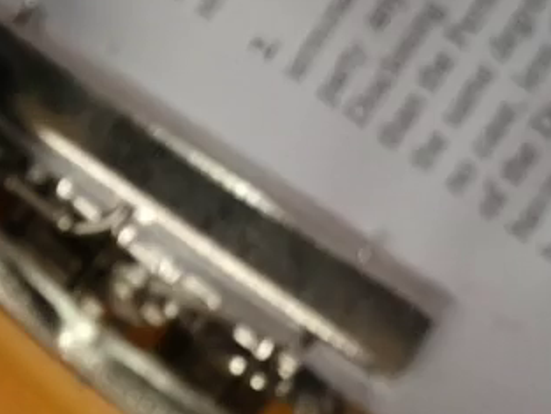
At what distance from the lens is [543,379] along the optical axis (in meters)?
0.095

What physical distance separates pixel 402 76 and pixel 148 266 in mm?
35

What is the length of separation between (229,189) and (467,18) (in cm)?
3.2

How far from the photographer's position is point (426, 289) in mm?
96

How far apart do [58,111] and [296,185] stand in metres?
0.028

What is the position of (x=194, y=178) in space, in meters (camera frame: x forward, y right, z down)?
(0.098, -0.009, -0.003)

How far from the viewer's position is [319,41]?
9.5cm

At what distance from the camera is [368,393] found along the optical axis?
0.096m

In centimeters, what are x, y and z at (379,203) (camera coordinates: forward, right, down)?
(9.6, 1.1, 0.0)

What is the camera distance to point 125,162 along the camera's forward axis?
9.9 cm

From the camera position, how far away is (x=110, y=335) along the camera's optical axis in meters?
0.099

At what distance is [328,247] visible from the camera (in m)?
0.096

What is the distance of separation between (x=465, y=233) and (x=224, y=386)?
0.031m

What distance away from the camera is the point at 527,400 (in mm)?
95

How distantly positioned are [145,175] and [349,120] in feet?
0.077

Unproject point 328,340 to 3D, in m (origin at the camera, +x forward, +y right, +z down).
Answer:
(0.096, 0.006, 0.014)

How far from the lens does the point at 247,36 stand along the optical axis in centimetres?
9.6

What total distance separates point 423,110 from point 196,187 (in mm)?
26
